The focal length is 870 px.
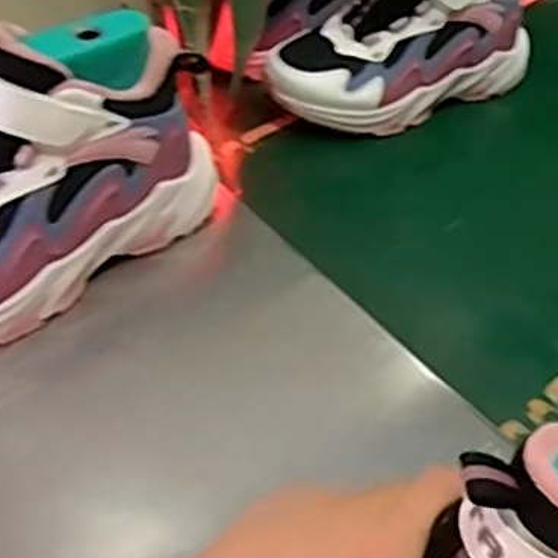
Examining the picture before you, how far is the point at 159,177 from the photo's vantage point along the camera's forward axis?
1.765 ft

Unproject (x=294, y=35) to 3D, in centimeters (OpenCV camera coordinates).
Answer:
(1.3, -19.3, 68.9)

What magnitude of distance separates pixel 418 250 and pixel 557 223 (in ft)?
0.556

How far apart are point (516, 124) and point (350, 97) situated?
23.6 cm

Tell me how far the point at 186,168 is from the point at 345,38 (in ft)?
0.635

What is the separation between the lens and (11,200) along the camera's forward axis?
49.2 cm

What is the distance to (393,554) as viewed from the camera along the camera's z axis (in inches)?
12.07

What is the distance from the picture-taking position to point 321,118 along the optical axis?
66.4 centimetres

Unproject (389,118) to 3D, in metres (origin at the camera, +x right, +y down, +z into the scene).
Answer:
(0.086, -0.125, 0.671)

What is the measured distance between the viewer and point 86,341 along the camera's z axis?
0.558 metres

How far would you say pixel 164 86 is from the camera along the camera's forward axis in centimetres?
51.9

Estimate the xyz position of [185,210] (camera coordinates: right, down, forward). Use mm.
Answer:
(-57, -43, 559)

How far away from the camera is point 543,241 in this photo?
31.31 inches

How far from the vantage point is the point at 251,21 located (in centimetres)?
62.8

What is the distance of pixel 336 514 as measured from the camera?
0.313m
